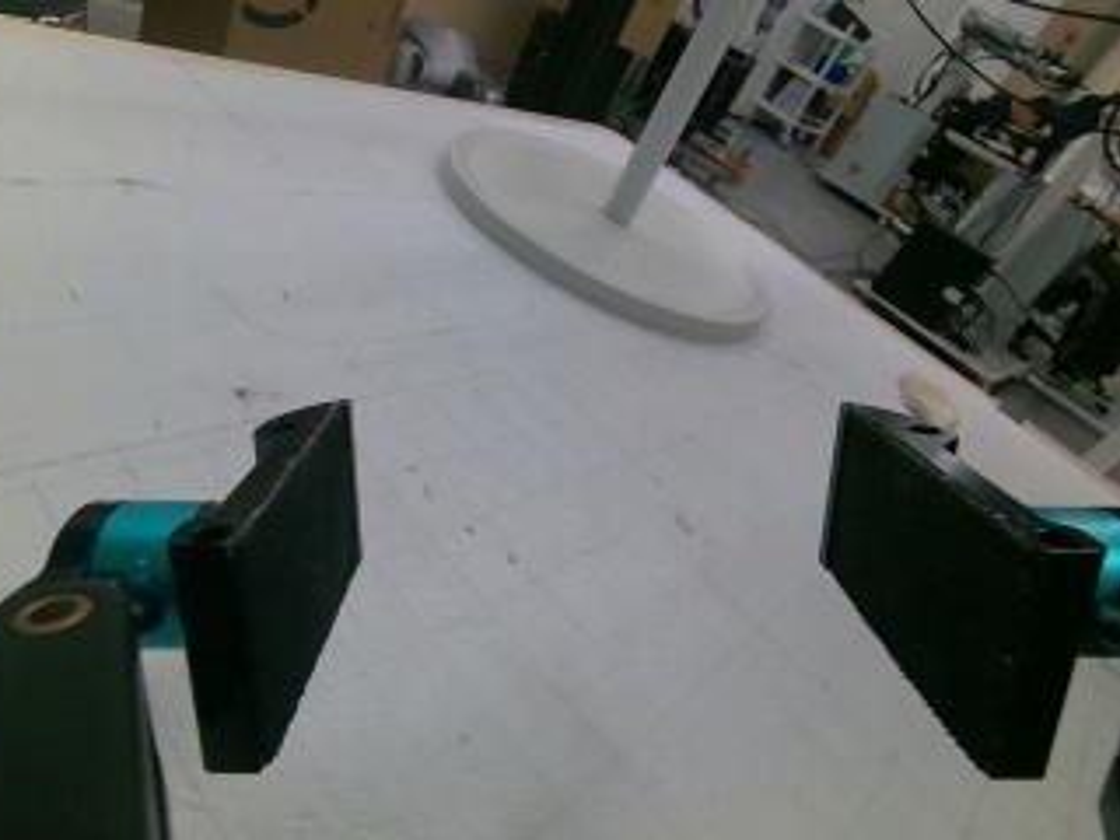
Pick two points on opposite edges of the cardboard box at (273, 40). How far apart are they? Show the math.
True span ≈ 57.5 cm
Endpoints: (141, 40), (393, 40)
Apparent span = 393 - 141 = 252 px
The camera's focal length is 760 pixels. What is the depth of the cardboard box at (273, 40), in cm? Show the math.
Depth = focal length · true span / apparent span = 760 · 57.5 / 252 = 173.4 cm
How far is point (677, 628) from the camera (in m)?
0.21
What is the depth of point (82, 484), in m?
0.17
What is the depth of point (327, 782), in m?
0.14
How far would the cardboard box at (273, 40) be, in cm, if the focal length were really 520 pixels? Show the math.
Depth = focal length · true span / apparent span = 520 · 57.5 / 252 = 118.7 cm
